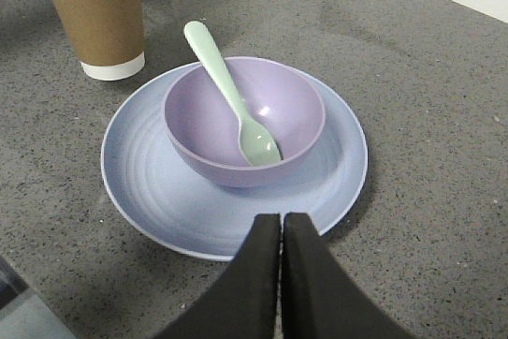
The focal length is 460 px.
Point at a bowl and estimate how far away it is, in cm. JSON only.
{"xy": [281, 98], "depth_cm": 43.2}
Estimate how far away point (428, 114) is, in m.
0.471
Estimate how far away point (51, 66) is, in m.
0.475
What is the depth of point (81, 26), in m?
0.398
